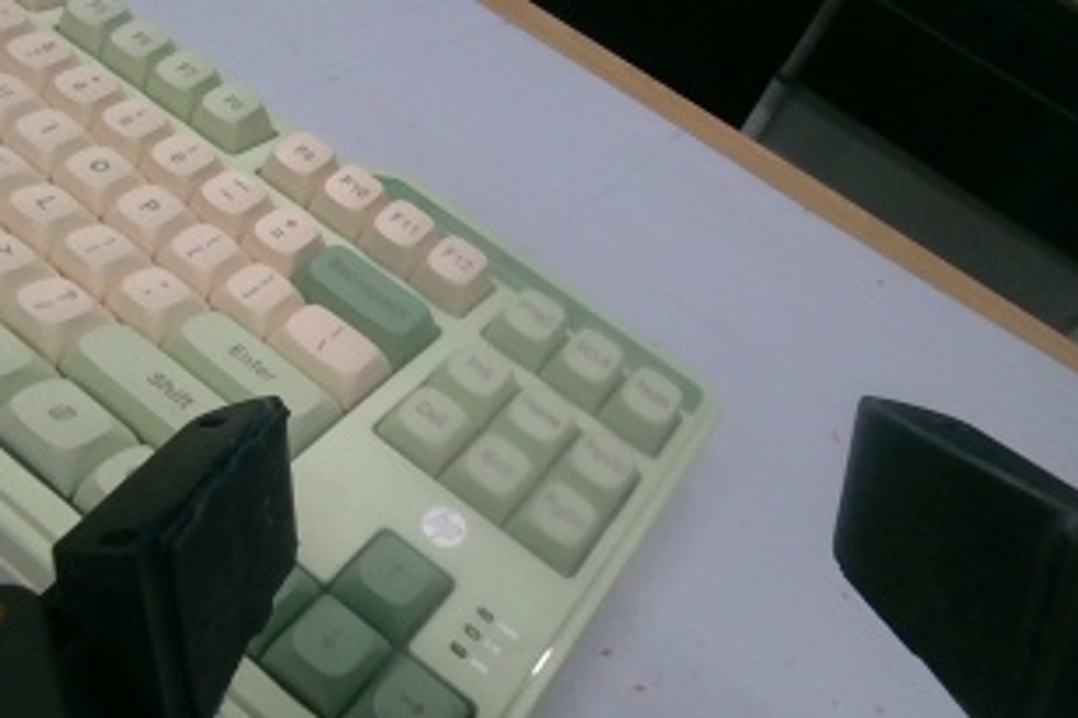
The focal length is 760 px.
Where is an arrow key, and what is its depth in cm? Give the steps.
Pixel: (365, 646)
Edges: (294, 692), (356, 617)
Size in pixels = sqrt((356 - 294)^2 + (692 - 617)^2) = 97 px
True size: about 1.7 cm
Depth = focal length * true size / size in pixels = 760 * 1.7 / 97 = 13.3 cm
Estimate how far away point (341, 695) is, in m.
0.139
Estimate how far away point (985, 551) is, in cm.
7.5
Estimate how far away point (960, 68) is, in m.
1.351
